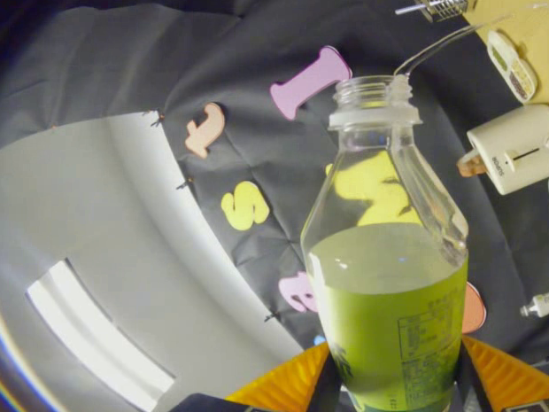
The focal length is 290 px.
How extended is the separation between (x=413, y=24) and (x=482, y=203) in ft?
1.991

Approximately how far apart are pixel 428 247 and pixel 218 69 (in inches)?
46.07

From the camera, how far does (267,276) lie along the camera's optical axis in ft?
3.863

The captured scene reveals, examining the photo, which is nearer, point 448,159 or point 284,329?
point 448,159

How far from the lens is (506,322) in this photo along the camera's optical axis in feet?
2.054

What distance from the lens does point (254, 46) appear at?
87.8cm

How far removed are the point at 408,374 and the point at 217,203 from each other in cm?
115.2

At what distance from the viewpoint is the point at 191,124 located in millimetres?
1178

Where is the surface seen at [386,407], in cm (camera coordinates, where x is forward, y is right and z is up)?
(8.5, 3.5, -9.7)

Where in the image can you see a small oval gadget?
(512, 65)

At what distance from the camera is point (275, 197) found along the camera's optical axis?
3.323ft

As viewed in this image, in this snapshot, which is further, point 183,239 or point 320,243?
point 183,239

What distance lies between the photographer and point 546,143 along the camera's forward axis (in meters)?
0.303

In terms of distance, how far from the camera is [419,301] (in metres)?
0.070

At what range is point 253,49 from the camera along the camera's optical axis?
2.901ft

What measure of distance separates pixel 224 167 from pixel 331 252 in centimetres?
107.9

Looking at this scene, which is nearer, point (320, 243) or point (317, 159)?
point (320, 243)

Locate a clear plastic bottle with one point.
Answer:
(391, 265)

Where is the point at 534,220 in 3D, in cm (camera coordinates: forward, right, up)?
(50.7, 65.4, -3.6)
